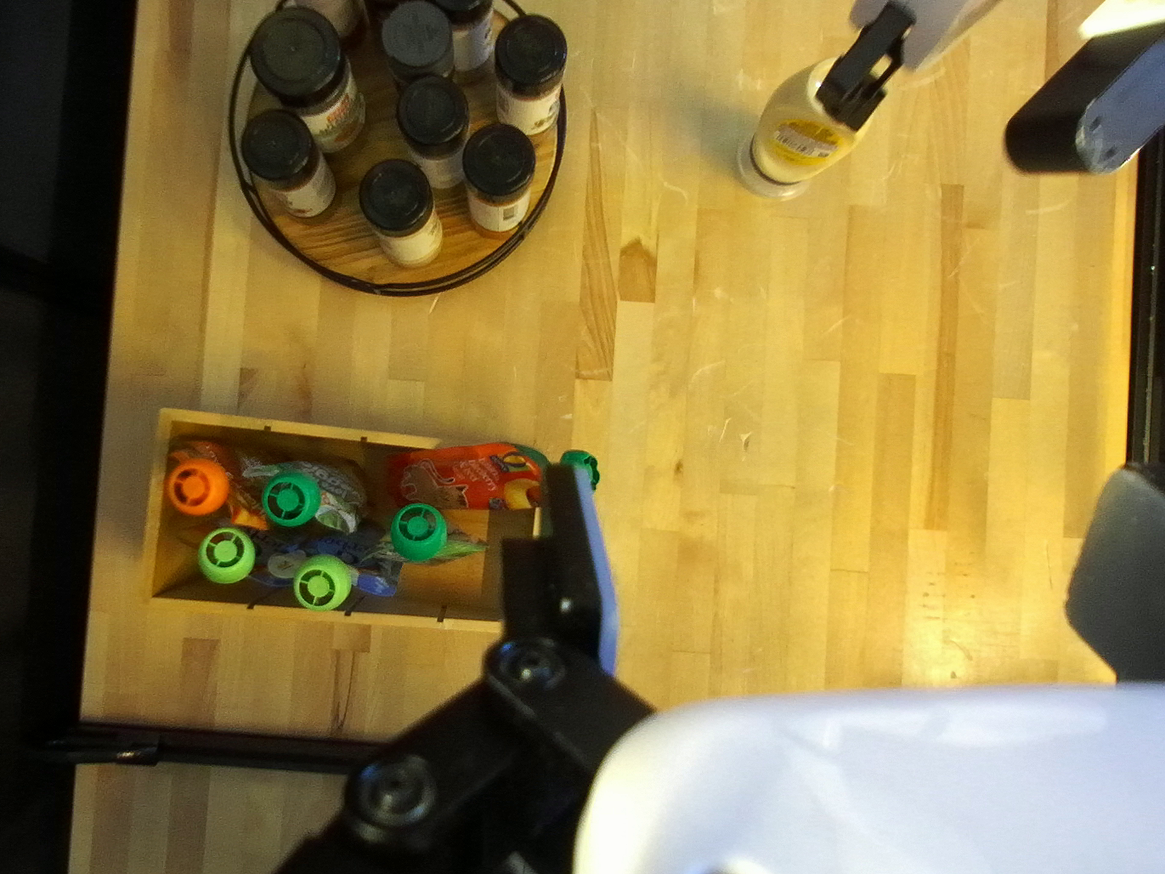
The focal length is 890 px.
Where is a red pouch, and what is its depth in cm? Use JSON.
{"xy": [466, 472], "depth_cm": 58.6}
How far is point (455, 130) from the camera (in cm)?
54.7
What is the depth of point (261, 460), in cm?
60.8
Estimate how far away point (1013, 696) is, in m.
0.080
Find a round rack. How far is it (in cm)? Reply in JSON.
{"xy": [381, 285], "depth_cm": 65.0}
